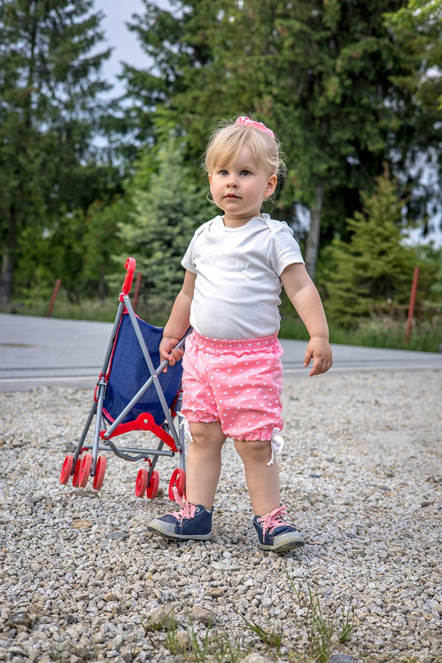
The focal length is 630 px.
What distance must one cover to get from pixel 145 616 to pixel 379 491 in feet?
5.48

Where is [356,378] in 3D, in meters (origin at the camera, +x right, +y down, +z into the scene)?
(1.59, 0.55, 7.36)

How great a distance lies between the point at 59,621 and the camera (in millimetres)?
1643

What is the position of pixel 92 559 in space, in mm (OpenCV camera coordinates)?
(-418, 737, 2037)

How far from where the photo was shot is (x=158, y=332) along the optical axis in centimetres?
245

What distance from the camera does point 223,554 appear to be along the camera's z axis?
2.16 m

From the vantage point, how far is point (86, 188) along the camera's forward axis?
85.1 feet

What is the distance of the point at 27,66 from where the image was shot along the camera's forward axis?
23250 millimetres

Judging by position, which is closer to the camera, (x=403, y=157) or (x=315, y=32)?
(x=315, y=32)

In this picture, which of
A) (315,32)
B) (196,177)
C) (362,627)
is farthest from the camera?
(196,177)

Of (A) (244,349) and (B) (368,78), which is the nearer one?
(A) (244,349)

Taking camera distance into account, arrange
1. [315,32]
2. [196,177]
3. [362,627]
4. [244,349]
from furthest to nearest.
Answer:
[196,177] > [315,32] > [244,349] > [362,627]

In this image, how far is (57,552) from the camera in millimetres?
2078

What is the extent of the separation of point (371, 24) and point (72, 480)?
64.1 ft

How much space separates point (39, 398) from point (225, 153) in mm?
3010

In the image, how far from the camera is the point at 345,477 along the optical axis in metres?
3.27

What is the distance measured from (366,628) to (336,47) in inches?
794

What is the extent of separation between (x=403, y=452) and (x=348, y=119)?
16389 mm

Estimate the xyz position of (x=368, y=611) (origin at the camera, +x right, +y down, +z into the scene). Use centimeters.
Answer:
(43, 81, 181)

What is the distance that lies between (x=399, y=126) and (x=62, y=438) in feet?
64.5

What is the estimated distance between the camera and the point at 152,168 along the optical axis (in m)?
21.6

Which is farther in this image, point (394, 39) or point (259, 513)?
point (394, 39)

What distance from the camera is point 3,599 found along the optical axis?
1727 millimetres
